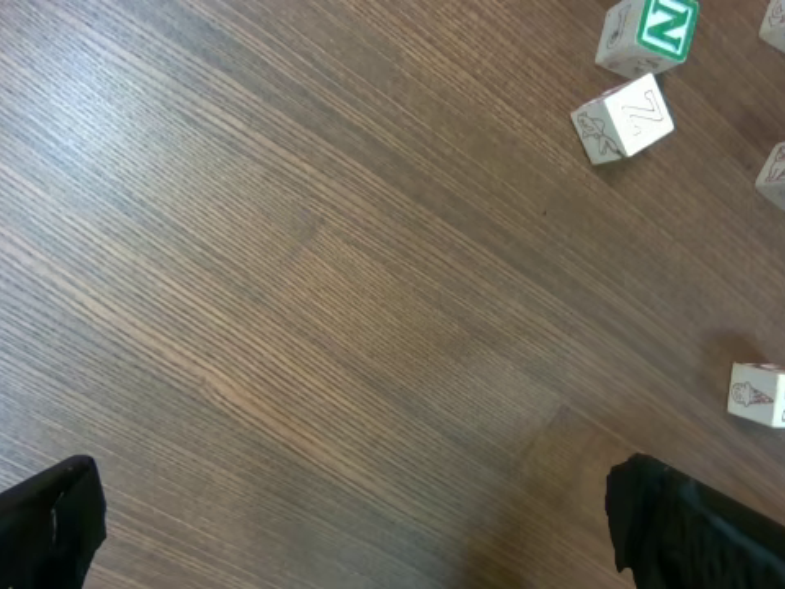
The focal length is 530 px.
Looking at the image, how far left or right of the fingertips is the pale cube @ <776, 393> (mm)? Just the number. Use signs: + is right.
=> 223
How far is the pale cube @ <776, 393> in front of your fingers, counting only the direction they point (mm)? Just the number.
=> 162
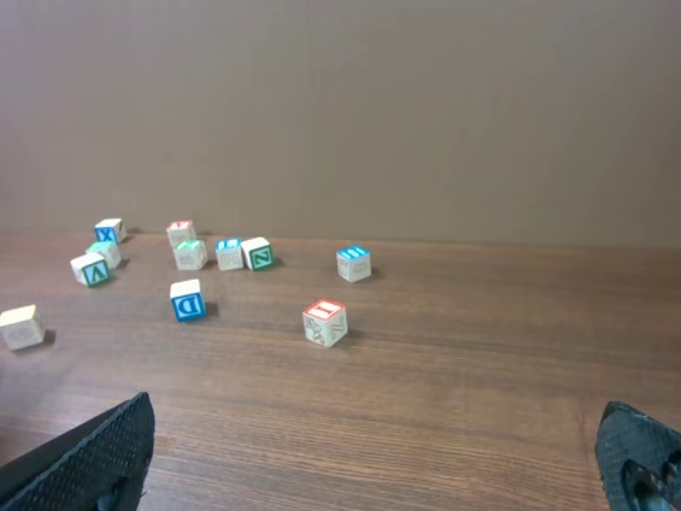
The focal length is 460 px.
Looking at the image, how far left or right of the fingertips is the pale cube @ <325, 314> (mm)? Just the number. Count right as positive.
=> -48
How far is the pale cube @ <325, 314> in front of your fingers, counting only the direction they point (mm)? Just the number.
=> 286
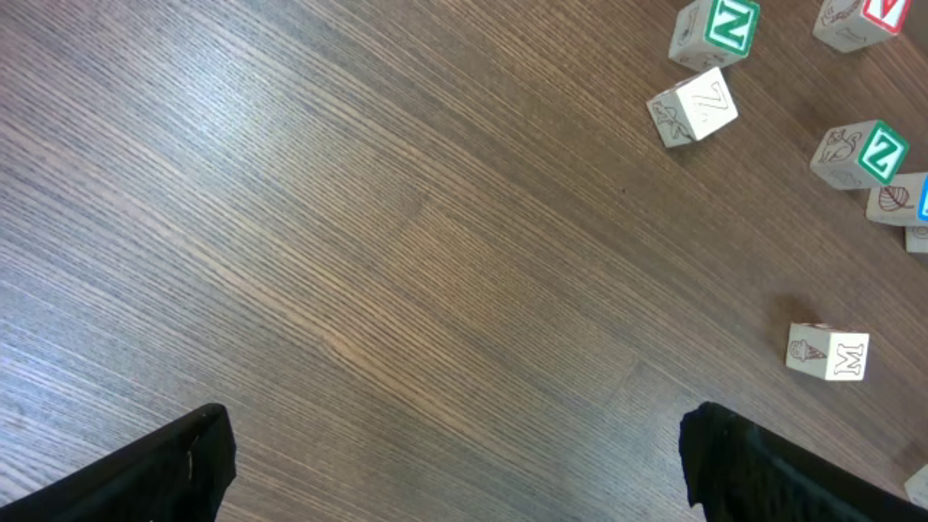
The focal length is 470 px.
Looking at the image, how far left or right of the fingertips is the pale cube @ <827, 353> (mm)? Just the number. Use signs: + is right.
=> 222
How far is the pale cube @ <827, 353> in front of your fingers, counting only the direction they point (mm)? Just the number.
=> 162
